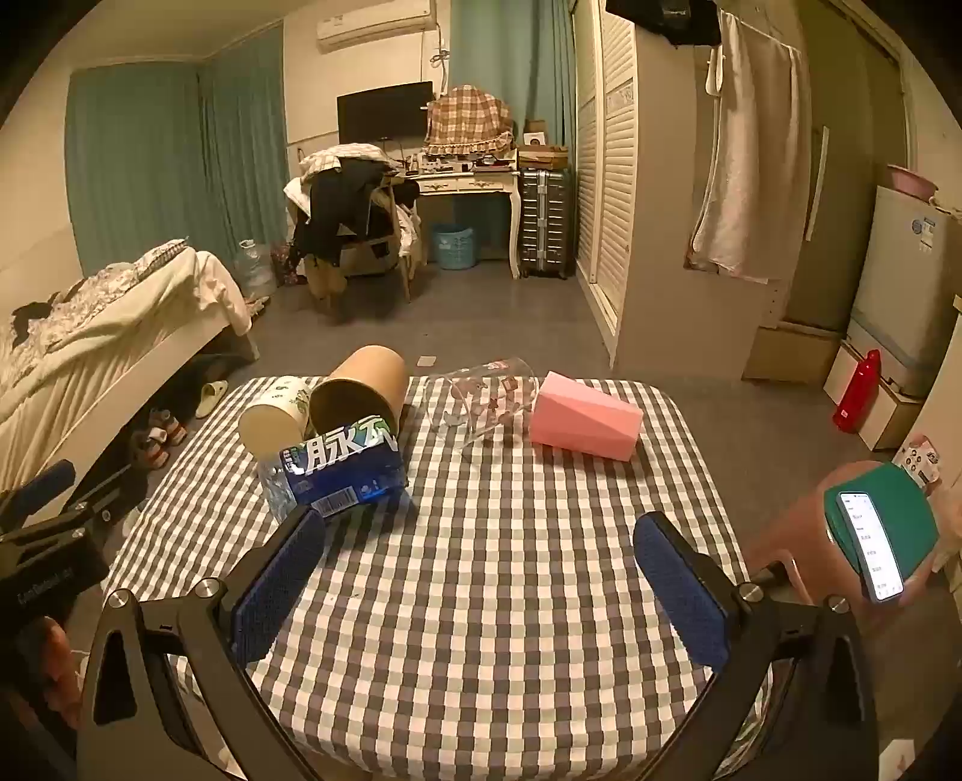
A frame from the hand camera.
> Judging by the image, how wide do you think the pink faceted cup at [586, 414] is? No need to be exact.
about 6 cm
> Along the viewing direction, how far away is the white patterned paper cup at [277, 414]? No need to be exact.
about 31 cm
> What is the true length of the pink faceted cup at [586, 414], not its size in pixels? No need to be exact.
about 10 cm
